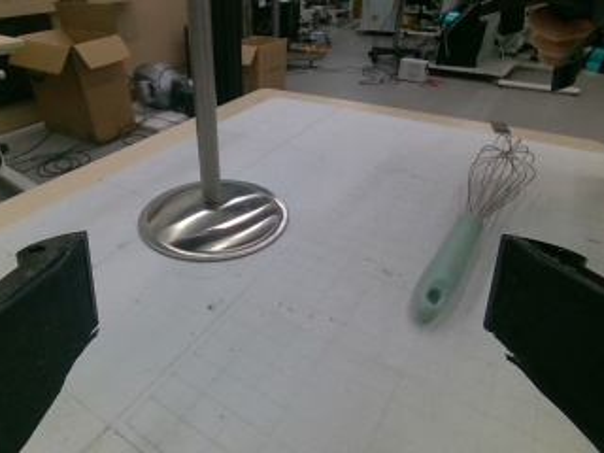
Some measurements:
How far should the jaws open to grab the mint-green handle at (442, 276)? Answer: 0.9 in
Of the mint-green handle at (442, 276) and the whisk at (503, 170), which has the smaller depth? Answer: the mint-green handle
